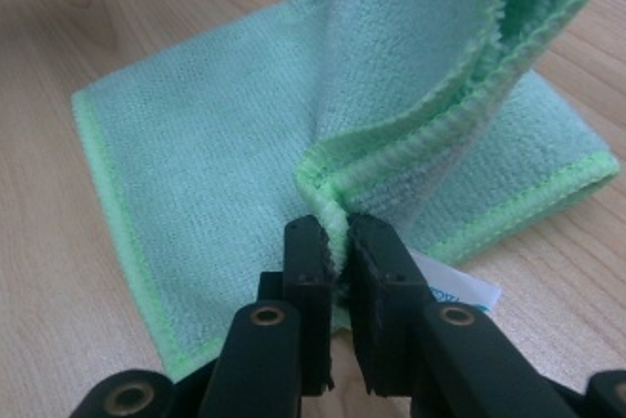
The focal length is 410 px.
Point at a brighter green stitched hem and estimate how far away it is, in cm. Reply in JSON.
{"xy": [575, 183], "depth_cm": 9.4}
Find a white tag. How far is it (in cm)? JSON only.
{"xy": [458, 287], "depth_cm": 9.4}
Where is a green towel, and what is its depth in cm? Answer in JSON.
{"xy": [321, 111], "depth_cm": 11.1}
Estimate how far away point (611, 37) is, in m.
0.140
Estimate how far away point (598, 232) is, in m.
0.113
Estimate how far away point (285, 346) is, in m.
0.063
